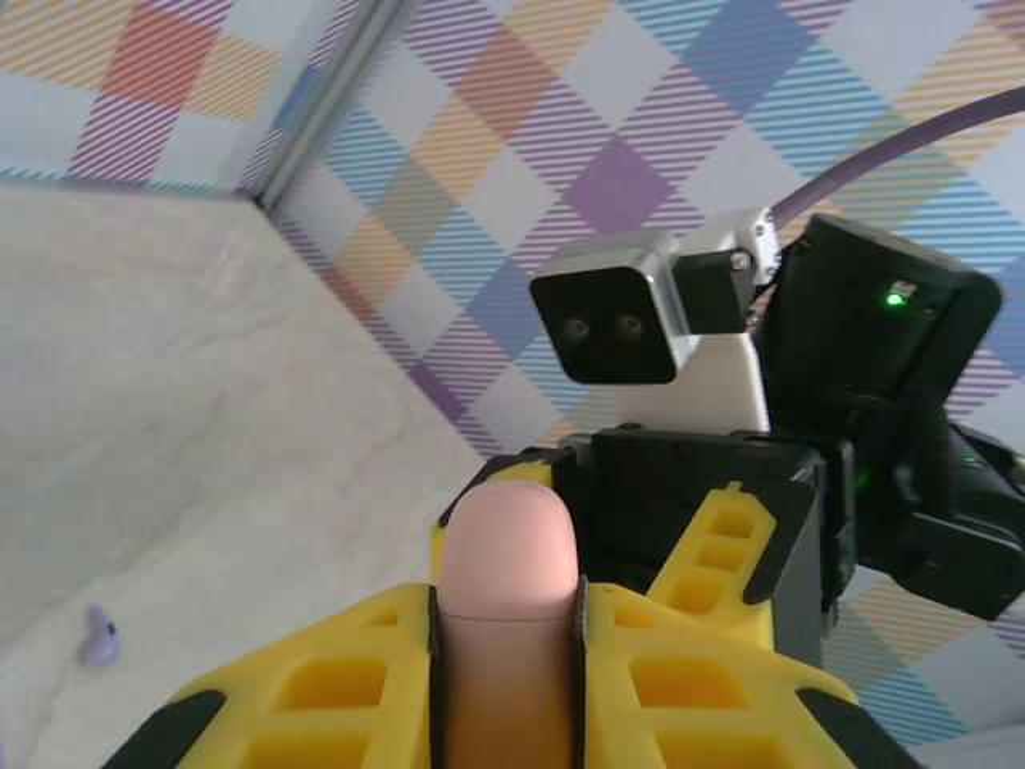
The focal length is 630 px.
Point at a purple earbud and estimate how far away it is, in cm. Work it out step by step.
Pixel: (101, 649)
Endpoints: (101, 607), (101, 665)
Size in pixels = 665 - 607 = 58 px
Physical size ≈ 3.1 cm
Distance = focal length × physical size / size in pixels = 630 × 3.1 / 58 = 33.7 cm
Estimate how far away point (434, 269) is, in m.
0.770
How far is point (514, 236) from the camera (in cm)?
72.2
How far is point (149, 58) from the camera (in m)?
0.559
